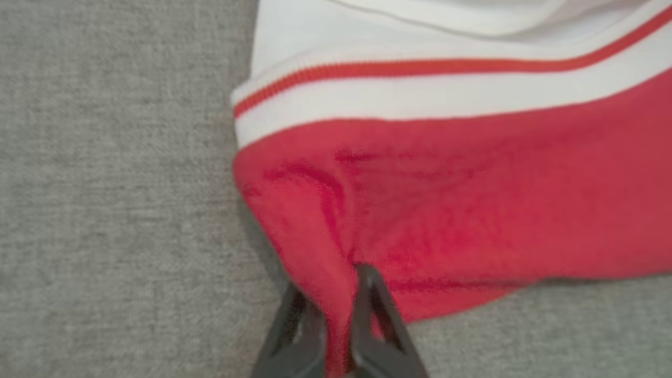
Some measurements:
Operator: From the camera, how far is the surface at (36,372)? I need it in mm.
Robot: 85 mm, roughly.
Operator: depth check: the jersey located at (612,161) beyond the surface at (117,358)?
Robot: Yes.
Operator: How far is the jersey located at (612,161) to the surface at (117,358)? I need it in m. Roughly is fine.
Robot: Roughly 0.12 m in a straight line.
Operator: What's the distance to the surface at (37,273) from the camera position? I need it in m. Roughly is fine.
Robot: The surface at (37,273) sits about 0.09 m away.
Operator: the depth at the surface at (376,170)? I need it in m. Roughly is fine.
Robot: Maybe 0.10 m.
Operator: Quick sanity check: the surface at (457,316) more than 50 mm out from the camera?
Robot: Yes.
